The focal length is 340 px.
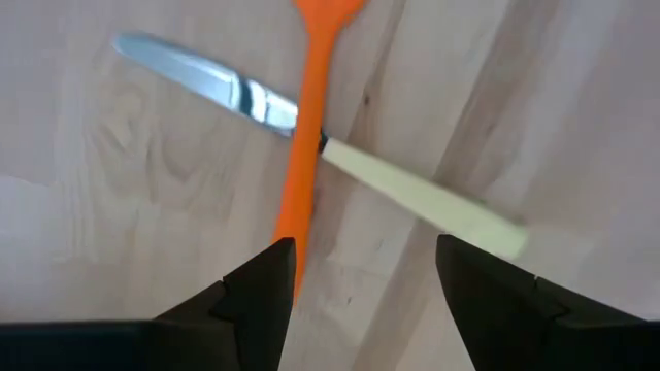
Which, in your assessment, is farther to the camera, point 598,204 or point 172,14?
point 598,204

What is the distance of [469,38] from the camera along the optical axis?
148mm

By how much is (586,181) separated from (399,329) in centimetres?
12.9

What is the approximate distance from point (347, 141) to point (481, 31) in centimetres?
7.7

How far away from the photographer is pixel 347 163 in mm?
166

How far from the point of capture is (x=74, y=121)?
16.8 cm

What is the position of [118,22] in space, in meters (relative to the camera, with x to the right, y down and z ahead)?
(-0.099, -0.077, 0.152)

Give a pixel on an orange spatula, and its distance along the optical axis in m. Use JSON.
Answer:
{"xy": [306, 135], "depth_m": 0.161}

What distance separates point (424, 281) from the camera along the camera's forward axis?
189 mm

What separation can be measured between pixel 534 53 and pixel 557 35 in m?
0.011

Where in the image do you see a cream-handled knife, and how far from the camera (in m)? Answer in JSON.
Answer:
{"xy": [340, 166], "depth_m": 0.167}

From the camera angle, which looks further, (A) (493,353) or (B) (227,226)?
(B) (227,226)

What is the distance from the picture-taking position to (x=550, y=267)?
0.183m

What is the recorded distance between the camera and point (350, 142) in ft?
0.545

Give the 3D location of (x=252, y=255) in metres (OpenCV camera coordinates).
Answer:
(-0.045, 0.037, 0.188)

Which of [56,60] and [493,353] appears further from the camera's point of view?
[56,60]

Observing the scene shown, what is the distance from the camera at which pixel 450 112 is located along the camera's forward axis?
0.523ft

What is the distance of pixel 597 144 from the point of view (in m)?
0.161

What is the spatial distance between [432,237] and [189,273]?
140 mm
